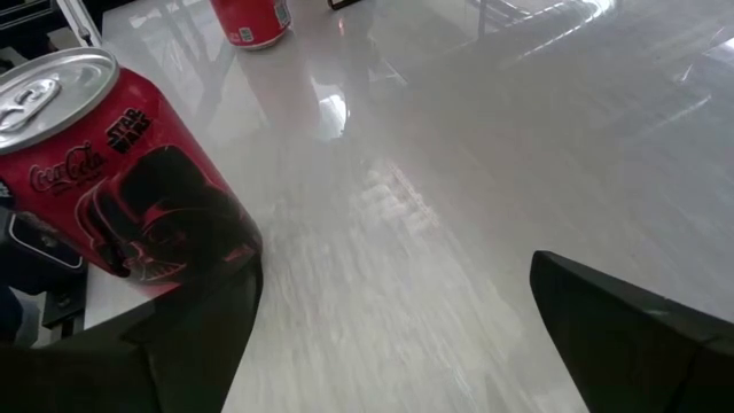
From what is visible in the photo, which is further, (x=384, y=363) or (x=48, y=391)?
(x=384, y=363)

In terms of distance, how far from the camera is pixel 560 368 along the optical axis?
156 mm

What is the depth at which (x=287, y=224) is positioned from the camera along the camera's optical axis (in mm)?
227

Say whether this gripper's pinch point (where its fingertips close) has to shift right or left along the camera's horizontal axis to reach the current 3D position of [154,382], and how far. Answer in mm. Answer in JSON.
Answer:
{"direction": "left", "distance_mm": 44}

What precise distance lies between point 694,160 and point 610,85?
74mm

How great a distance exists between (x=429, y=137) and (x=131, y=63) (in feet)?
1.11

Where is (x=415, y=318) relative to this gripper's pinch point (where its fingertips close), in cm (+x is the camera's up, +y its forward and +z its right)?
(-3.5, 7.0, 1.3)

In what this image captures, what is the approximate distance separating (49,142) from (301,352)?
12.9 cm

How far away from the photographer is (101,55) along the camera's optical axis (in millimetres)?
130

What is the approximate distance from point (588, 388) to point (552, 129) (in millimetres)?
188

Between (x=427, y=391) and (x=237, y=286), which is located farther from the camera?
(x=427, y=391)

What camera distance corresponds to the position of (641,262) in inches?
6.95

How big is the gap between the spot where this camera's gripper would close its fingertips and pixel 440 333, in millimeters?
79

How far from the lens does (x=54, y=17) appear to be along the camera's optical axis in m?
0.46

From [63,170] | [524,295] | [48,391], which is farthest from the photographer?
[524,295]

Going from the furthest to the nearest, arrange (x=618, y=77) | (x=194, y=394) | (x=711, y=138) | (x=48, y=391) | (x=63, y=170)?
1. (x=618, y=77)
2. (x=711, y=138)
3. (x=63, y=170)
4. (x=194, y=394)
5. (x=48, y=391)

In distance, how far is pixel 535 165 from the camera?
22.1cm

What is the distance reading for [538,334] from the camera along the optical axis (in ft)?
0.54

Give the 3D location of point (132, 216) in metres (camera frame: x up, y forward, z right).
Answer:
(-0.003, 0.130, -0.083)

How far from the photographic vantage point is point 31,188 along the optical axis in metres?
0.11

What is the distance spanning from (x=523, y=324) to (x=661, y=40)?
0.805ft

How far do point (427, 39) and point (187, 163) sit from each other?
249 millimetres

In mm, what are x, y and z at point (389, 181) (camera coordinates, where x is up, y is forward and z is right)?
(16, 233, 13)

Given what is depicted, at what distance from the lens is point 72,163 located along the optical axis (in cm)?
11.2

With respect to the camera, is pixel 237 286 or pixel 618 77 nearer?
pixel 237 286

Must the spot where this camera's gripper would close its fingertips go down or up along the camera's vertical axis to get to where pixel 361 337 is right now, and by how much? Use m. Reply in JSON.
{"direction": "down", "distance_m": 0.044}

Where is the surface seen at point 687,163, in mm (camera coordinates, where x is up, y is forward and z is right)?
(24, 204, 177)
